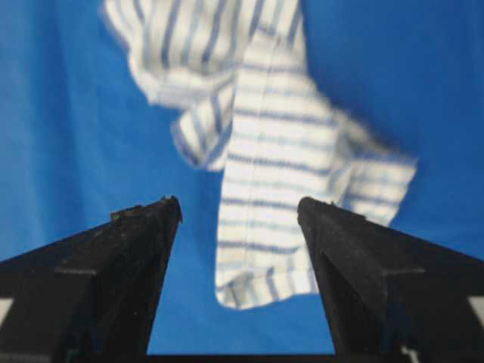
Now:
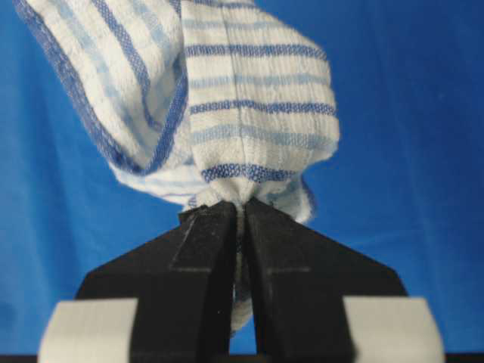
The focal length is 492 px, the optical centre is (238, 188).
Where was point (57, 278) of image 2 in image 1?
hidden
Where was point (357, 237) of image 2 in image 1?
[424, 230]
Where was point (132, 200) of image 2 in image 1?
[159, 163]
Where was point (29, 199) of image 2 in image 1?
[34, 153]
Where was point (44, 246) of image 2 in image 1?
[50, 211]
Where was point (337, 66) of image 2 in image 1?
[420, 19]
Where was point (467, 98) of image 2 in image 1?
out of view
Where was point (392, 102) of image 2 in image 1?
[483, 69]
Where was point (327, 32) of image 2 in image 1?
out of view
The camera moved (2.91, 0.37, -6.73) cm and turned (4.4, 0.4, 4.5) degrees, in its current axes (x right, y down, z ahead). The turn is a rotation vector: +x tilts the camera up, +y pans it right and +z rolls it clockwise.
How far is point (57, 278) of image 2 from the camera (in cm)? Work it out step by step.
Same point in image 1: hidden, so can't triangulate
Estimated depth ≈ 37.8 cm
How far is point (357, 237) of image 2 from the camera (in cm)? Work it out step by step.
Same point in image 1: (424, 230)
Lens distortion: small
With the camera's turn undone = (424, 230) rotated by (-4.4, -0.4, -4.5) degrees = (426, 253)
Shift in x = 426 - 357 = 69 px
Pixels from centre = 426 - 238 = 188 px
Depth = (focal length · move right - pixels from centre · move ahead) / shift = (492 · 2.91 - 188 · (-6.73)) / 69 = (1431.72 - (-1265.24)) / 69 = 2696.96 / 69 = 39.1 cm
